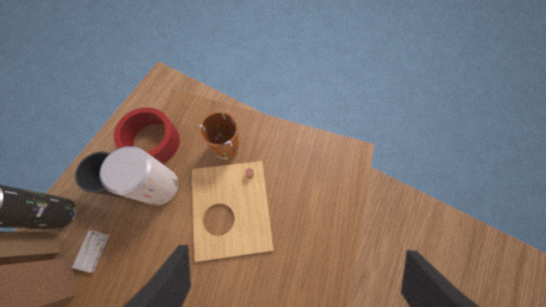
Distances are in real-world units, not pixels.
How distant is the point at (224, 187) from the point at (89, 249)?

232 millimetres

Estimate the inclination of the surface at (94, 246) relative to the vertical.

90°

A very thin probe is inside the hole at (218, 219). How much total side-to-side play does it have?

54 millimetres

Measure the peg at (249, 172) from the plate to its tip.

19 millimetres

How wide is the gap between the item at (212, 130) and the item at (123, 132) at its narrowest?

60 millimetres

